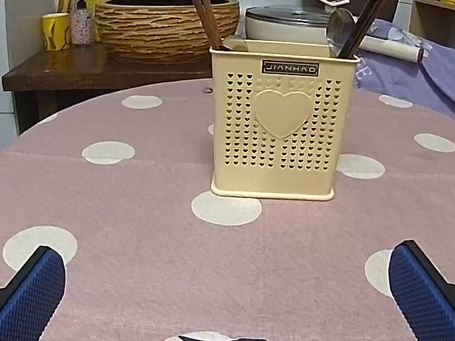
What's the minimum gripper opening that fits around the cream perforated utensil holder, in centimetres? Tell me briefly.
About 13.1 cm across.
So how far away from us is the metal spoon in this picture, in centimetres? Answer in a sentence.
That's 40.0 cm.
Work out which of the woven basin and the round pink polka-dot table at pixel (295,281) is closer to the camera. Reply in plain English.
The round pink polka-dot table, by the look of it.
